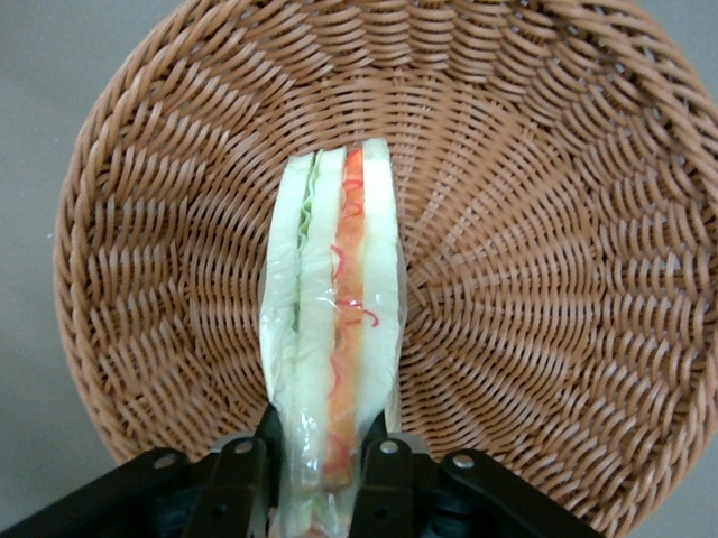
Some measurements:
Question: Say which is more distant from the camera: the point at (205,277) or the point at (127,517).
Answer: the point at (205,277)

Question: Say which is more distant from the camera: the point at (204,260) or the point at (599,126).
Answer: the point at (204,260)

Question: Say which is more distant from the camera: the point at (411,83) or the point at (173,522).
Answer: the point at (411,83)

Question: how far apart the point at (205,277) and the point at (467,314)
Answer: 13.7 centimeters

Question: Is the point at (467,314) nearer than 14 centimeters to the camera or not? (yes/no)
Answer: no

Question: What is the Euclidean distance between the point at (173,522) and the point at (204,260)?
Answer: 14.6 centimeters

